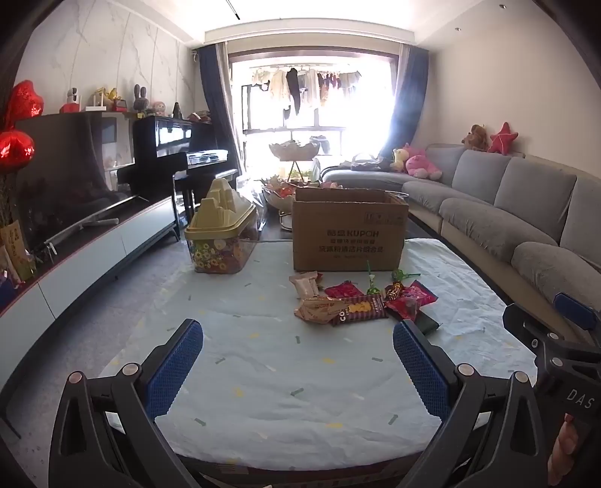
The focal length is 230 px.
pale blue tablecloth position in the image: (x=286, y=375)
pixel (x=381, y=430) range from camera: 177 mm.
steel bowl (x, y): Not in frame.
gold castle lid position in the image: (x=222, y=233)
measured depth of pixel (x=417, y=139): 2492 mm.
